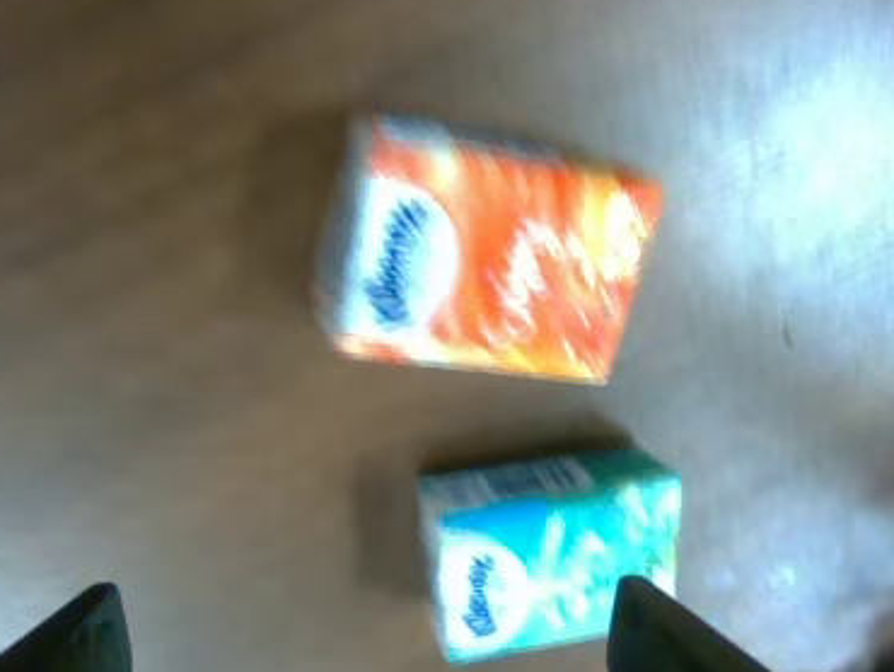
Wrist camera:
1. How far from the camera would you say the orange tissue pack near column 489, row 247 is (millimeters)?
Depth: 182 millimeters.
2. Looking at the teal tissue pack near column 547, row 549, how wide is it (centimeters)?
About 7.5 centimeters across.
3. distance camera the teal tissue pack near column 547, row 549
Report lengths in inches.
Roughly 8.8 inches.
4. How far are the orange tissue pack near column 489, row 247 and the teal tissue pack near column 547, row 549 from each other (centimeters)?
The distance is about 9.3 centimeters.
